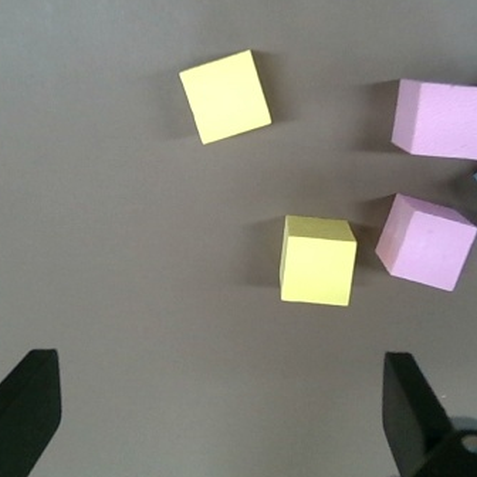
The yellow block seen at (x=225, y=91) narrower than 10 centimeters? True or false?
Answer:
true
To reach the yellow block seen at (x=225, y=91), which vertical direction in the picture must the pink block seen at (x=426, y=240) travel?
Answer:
up
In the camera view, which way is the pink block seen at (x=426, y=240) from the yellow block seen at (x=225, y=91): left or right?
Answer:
right
